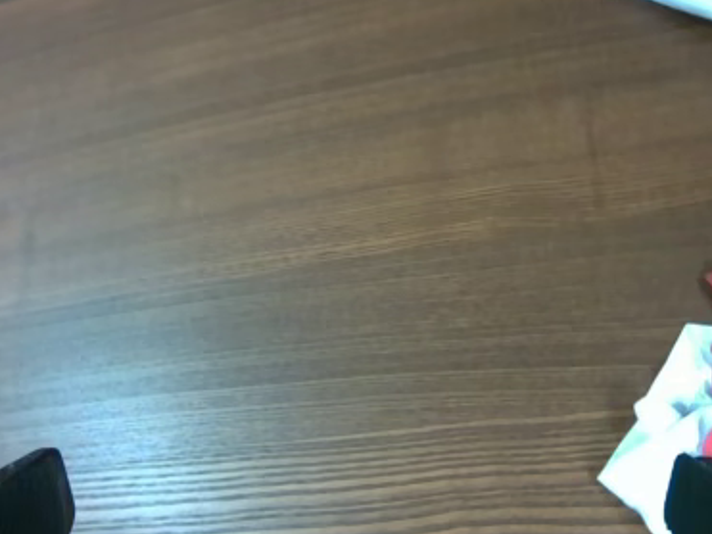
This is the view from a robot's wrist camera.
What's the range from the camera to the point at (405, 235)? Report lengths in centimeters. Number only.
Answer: 42.0
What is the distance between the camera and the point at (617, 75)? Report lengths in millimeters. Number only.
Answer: 428
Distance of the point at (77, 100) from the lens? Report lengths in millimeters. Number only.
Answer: 575
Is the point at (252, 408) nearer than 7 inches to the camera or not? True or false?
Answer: false
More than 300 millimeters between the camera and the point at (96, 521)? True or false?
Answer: true
